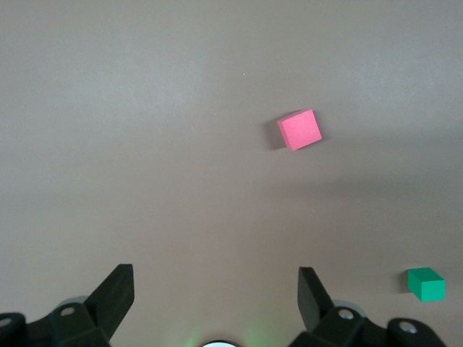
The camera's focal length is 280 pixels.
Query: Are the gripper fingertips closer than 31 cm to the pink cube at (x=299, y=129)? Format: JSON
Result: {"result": false}
